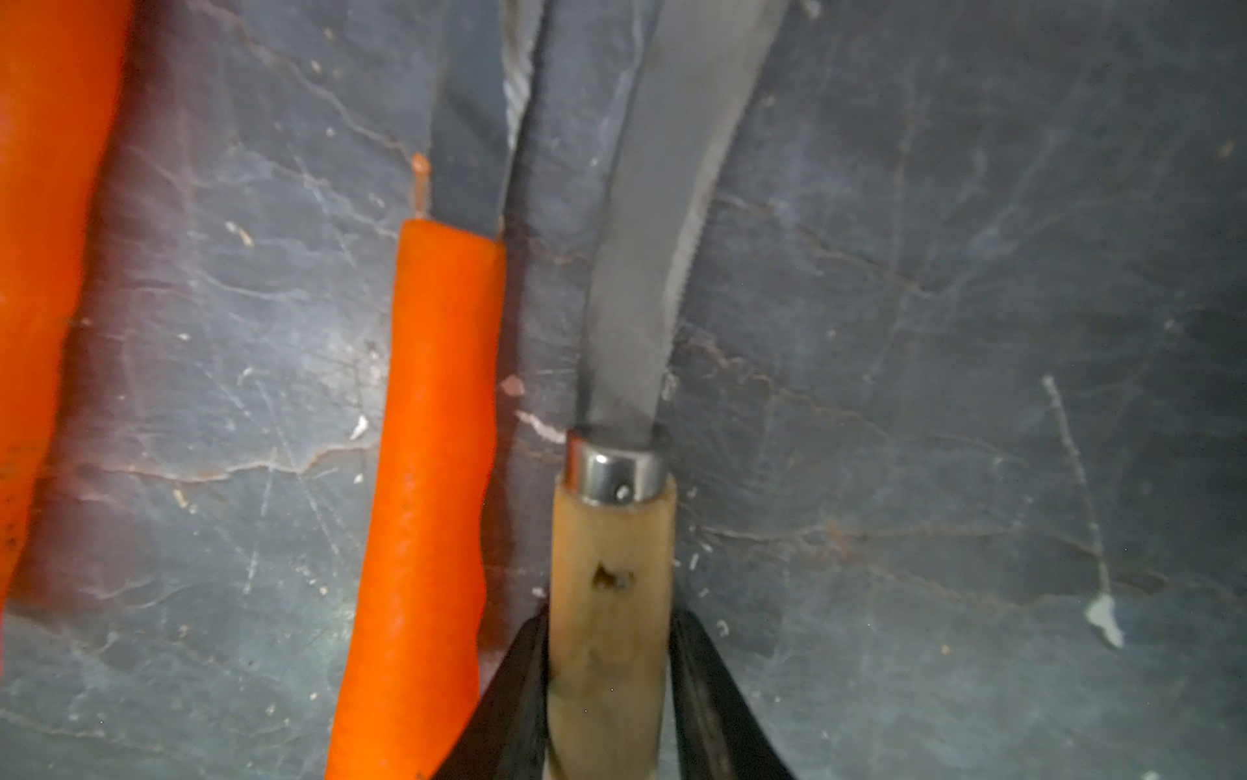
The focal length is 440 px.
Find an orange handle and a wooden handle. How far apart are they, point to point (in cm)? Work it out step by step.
Orange handle: at (409, 684), depth ≈ 8.0 cm
Wooden handle: at (612, 550), depth ≈ 6.7 cm
Difference across the image ≈ 4.6 cm
Depth difference = 8.0 - 6.7 = 1.3 cm
Total distance = √(difference across the image² + depth difference²) = √(4.6² + 1.3²) = 4.8 cm
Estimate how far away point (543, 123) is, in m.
0.066
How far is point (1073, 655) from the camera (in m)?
0.096
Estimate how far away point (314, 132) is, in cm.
6.6
